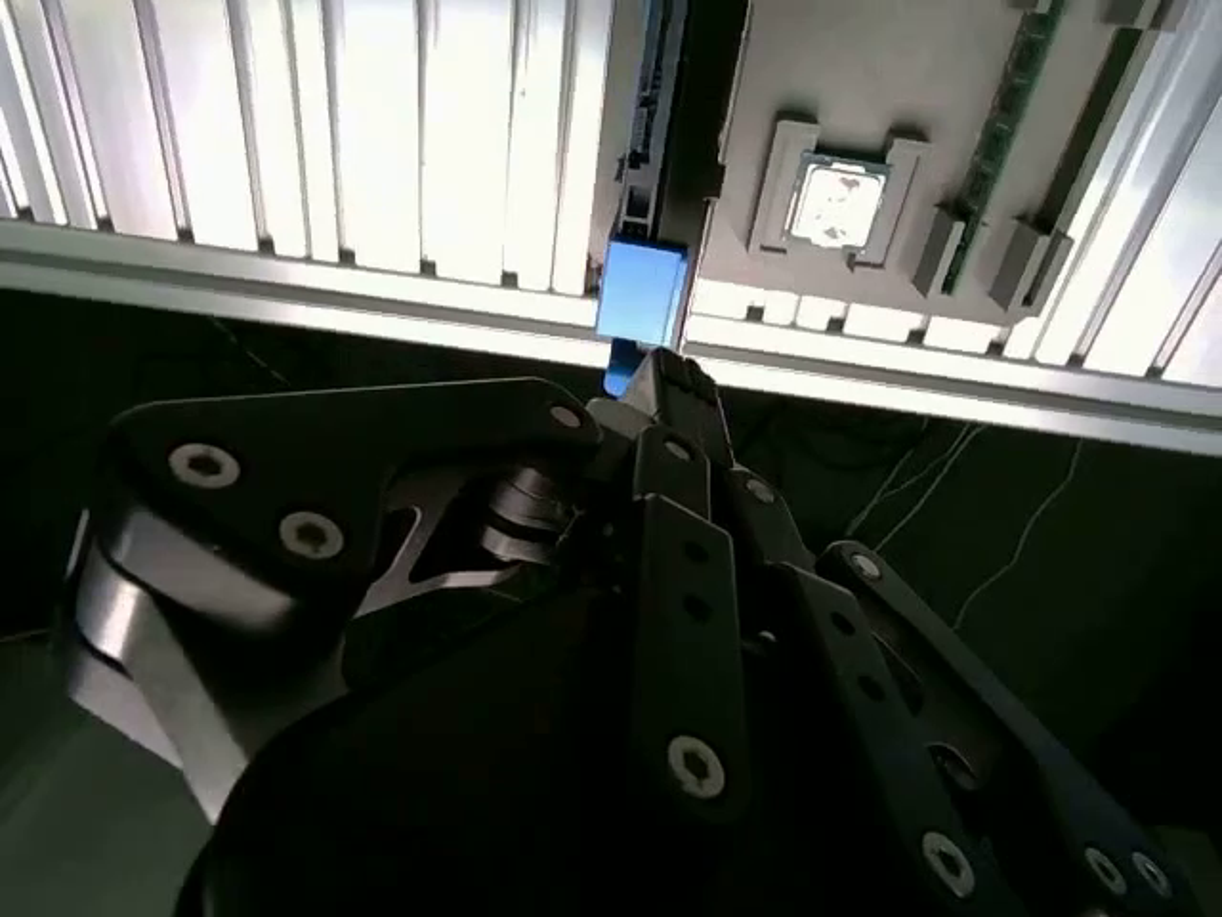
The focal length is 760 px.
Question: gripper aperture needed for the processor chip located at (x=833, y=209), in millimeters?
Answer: about 35 mm

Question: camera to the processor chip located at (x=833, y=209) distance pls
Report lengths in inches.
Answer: about 12.5 in

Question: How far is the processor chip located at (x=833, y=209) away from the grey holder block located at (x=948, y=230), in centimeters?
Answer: about 4.8 cm

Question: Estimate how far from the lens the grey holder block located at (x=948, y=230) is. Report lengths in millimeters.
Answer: about 312 mm

